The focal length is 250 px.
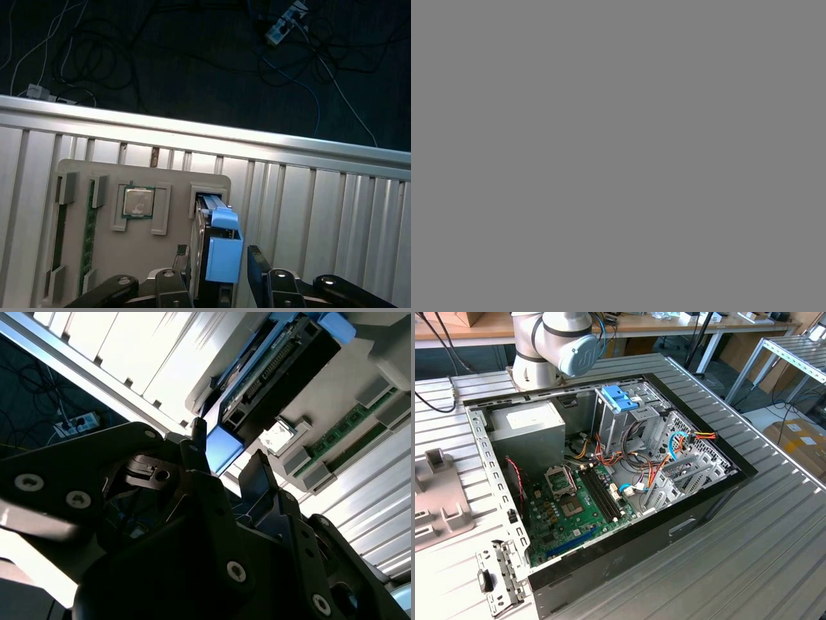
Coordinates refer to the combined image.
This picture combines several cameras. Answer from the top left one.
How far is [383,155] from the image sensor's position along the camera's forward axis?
0.322 m

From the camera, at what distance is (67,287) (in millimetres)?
294

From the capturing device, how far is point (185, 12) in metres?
1.144

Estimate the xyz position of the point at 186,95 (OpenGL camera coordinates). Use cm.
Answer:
(-8.5, 27.9, -113.8)

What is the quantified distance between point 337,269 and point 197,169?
21.7 cm

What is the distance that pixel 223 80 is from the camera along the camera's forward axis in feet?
3.765

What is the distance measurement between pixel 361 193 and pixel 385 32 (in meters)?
1.247

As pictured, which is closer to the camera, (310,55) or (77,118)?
(77,118)

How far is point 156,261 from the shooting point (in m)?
0.300

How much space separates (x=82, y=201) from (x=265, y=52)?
1.096m

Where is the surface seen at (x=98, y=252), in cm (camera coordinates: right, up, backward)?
(-12.6, -11.2, -29.7)

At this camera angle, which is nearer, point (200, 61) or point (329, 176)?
point (329, 176)

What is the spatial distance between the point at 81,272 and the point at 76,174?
10.9 centimetres

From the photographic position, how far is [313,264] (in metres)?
0.317

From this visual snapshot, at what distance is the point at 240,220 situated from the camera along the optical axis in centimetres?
31.4

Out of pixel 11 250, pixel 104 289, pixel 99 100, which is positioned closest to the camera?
pixel 104 289

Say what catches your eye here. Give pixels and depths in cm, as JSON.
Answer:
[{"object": "disk", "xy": [222, 252], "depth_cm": 15.3}, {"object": "processor chip", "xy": [138, 202], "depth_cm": 29.3}, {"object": "pale grey tray", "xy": [174, 186], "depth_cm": 30.3}]

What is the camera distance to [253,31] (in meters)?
1.156
